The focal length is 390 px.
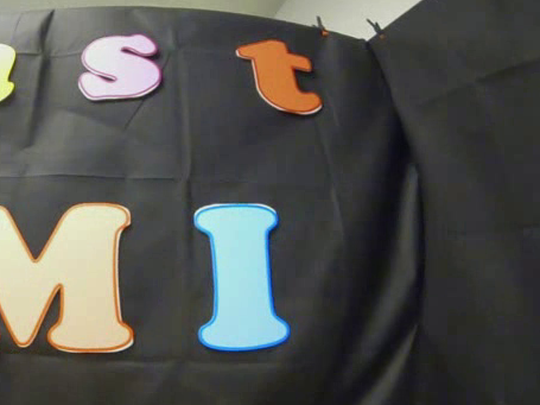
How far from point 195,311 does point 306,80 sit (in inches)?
28.27

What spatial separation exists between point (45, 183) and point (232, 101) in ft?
1.534

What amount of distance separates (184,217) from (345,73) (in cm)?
68.2

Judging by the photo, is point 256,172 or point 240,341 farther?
point 256,172

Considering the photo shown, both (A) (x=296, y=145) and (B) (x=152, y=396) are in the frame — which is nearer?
(B) (x=152, y=396)

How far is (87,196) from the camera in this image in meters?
0.660

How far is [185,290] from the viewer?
65.5cm

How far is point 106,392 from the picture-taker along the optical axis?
528 mm

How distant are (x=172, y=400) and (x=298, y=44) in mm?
1059

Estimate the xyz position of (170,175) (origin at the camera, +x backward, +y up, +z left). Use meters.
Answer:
(-0.744, 0.063, 0.195)

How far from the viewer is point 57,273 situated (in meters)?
0.577

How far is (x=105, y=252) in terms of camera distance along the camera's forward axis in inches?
24.74

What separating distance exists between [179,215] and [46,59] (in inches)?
21.94

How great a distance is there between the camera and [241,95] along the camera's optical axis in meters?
0.884

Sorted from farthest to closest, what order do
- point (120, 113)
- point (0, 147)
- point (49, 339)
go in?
point (120, 113) → point (0, 147) → point (49, 339)

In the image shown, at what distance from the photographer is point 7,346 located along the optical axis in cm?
48.9

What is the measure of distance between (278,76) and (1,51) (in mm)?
697

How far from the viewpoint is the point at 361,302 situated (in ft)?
2.561

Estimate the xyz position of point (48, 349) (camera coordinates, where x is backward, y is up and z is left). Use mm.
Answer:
(-517, -283, 365)

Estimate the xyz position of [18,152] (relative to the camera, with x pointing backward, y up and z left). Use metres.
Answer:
(-0.643, 0.138, 0.487)

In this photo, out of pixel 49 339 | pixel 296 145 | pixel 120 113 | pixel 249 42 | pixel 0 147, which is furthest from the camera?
pixel 249 42

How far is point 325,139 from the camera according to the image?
0.905 m

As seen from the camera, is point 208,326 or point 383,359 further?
point 383,359
